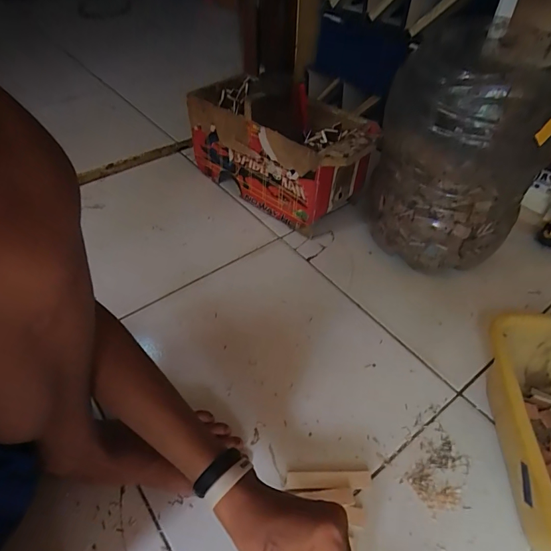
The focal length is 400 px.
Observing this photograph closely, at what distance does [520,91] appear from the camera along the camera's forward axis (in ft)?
1.526

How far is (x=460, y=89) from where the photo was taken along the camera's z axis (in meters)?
0.490

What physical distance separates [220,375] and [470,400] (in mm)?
342

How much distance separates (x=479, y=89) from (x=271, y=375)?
17.71 inches

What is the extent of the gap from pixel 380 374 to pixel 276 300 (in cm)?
19.9

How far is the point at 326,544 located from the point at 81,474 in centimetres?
26.1

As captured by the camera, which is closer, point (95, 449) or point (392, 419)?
point (95, 449)

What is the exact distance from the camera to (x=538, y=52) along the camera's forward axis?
0.641m

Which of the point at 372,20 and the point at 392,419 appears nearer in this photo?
the point at 392,419

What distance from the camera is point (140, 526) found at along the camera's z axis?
0.440 metres

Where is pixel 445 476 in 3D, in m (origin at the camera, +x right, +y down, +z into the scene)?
(0.201, 0.237, 0.470)

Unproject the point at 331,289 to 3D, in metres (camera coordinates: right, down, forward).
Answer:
(0.094, 0.023, 0.670)

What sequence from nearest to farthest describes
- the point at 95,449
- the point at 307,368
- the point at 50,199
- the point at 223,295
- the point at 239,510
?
the point at 50,199
the point at 239,510
the point at 95,449
the point at 307,368
the point at 223,295

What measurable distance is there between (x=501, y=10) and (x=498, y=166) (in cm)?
27.6

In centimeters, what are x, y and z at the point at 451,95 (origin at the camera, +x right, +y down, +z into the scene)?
(22.3, -22.8, 50.4)

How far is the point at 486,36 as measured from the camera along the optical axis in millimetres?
596

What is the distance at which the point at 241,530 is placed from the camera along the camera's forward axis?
0.325 meters

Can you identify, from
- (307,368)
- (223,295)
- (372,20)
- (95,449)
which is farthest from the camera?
(372,20)

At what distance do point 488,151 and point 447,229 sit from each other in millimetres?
129

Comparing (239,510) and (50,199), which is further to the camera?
(239,510)

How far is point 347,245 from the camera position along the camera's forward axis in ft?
2.435

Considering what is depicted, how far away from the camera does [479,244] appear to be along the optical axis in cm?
60.4

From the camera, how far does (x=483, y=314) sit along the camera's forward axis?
2.092ft
